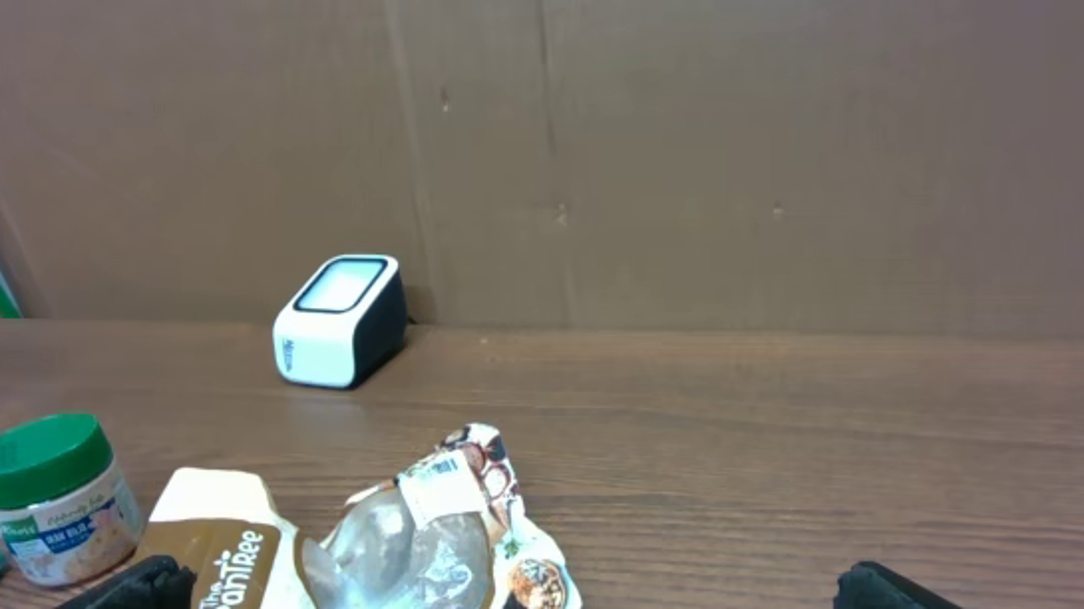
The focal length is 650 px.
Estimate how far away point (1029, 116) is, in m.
0.47
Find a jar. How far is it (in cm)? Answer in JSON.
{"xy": [46, 478], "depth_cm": 35.1}
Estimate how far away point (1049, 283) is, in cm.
51.4
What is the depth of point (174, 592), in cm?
9.0
